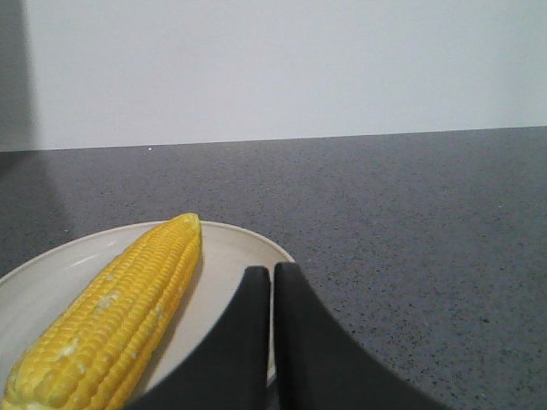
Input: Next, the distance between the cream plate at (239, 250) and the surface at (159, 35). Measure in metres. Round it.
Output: about 0.38 m
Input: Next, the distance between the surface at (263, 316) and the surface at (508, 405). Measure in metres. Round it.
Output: about 0.19 m
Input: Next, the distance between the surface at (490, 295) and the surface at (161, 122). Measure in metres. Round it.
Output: about 0.48 m
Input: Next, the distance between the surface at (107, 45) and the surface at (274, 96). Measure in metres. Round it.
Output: about 0.23 m
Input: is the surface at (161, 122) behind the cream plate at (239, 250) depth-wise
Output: yes
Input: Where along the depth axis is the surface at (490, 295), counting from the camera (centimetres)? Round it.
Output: about 30 cm
